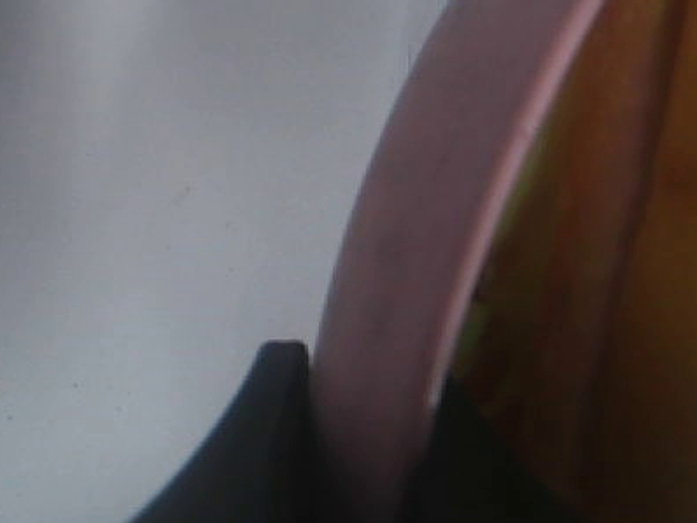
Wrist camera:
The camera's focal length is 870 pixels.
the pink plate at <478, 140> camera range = 81 millimetres.
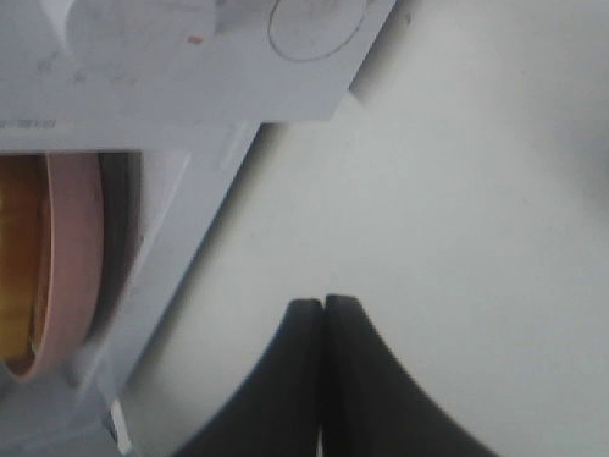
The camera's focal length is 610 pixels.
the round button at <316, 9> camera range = 184 millimetres.
